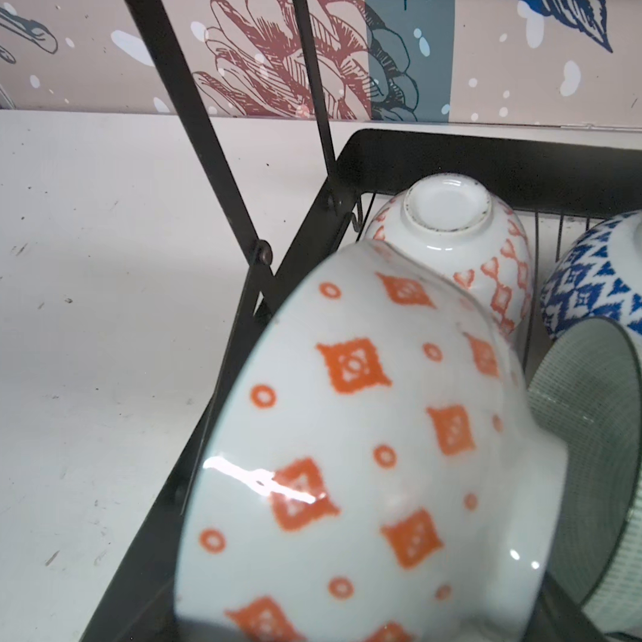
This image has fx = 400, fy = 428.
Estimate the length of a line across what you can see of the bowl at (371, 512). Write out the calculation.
True size ≈ 6.8 cm
Opposite edges: (210, 440), (553, 528)
Apparent size = √((553 − 210)² + (528 − 440)²) = 354 px
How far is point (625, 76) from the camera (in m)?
0.374
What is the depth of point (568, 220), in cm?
29.6
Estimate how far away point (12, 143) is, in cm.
48.4
